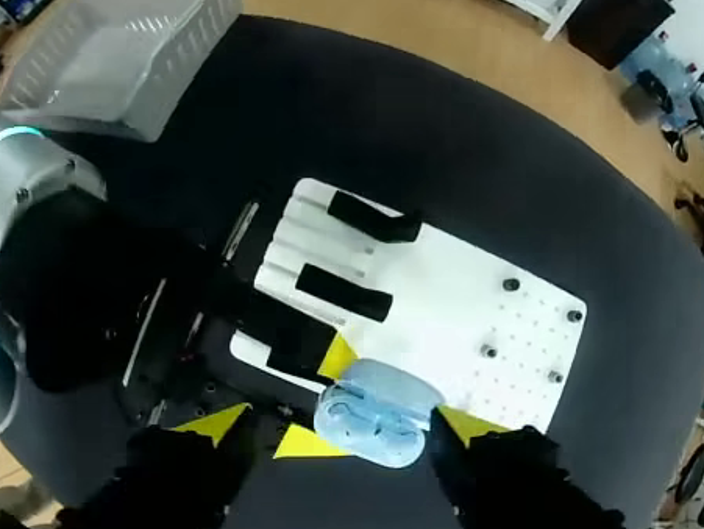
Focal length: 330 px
Query: Under 200 millimeters from the camera, pixel (486, 172)? Yes or no?
Result: no
Query: Estimate how far from the lens pixel (158, 94) is. Answer in mm.
Result: 245
Query: depth of pixel (372, 284)
Answer in mm.
Result: 260
Query: Which one's nearer, pixel (353, 286) or pixel (395, 189)?
Result: pixel (353, 286)
Query: Quick one: depth of pixel (323, 188) (mm)?
Result: 269
Query: Could you estimate how far pixel (430, 258) is from the camera (mm)?
Result: 265
